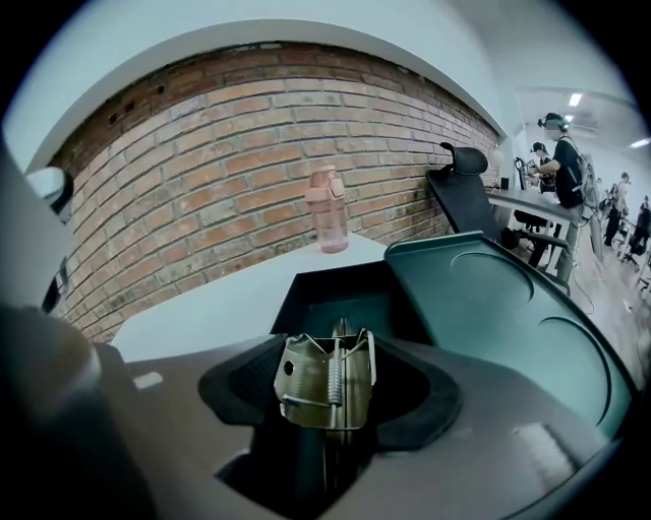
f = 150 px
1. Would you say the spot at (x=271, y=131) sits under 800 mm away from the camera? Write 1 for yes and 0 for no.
1
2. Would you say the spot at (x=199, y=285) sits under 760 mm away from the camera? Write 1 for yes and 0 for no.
1
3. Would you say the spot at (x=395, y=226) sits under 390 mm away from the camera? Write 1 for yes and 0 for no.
0
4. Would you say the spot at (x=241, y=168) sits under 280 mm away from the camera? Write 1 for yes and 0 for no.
0
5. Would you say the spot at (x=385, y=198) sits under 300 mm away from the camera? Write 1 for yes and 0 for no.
0
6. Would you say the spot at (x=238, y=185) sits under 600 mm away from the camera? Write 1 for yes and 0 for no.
1
